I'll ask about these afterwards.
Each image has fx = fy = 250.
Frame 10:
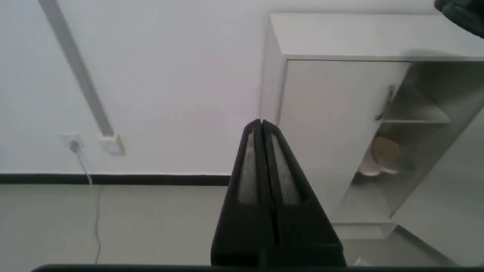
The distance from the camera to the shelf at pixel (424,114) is 609mm.
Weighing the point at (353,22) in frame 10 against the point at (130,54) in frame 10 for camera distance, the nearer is the point at (353,22) in frame 10.
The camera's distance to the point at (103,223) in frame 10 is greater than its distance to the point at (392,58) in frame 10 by 509mm.
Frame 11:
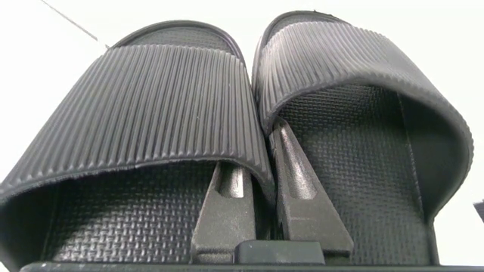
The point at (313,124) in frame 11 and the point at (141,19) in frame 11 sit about 373mm from each other.
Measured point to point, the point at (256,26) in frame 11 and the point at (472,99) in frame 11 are 321mm apart.
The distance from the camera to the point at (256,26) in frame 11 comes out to 406mm.
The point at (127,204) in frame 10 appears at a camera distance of 973mm.
